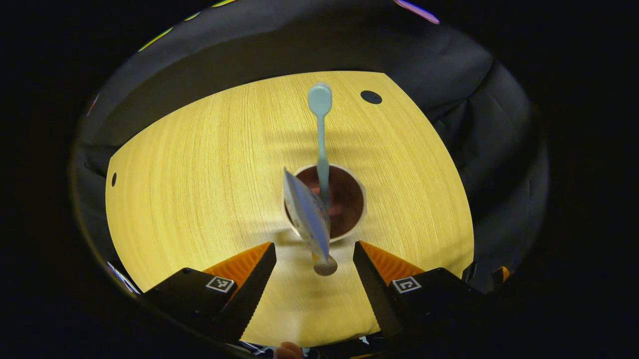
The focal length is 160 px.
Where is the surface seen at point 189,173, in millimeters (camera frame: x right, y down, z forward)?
(-297, -21, 282)

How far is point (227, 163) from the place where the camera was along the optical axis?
0.968 ft

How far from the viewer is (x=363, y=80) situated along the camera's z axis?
13.94 inches

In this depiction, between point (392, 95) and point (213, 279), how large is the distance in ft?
1.74

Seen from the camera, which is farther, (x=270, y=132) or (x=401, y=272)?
(x=270, y=132)

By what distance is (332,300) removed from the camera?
0.764 ft

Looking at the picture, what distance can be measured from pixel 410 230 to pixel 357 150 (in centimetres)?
22.4

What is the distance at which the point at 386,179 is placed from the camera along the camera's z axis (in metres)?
0.31

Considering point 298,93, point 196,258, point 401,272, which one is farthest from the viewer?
point 298,93

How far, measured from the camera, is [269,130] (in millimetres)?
316

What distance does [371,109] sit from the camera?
343 millimetres

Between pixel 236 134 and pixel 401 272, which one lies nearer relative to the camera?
pixel 401 272

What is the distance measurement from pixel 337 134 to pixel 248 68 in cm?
28.9

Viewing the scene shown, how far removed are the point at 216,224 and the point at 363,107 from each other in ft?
1.45

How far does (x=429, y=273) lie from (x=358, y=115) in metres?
0.36

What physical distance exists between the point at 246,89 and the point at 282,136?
204mm

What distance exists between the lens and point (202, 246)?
0.24 metres

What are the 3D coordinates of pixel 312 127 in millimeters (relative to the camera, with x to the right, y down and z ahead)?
(-13, -130, 325)

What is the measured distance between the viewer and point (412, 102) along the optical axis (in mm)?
364

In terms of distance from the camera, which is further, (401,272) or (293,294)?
(293,294)

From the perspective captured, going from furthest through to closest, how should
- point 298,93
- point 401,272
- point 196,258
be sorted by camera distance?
point 298,93 > point 196,258 > point 401,272

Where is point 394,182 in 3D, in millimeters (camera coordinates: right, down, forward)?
(159, 3, 308)

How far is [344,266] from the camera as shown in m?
0.25
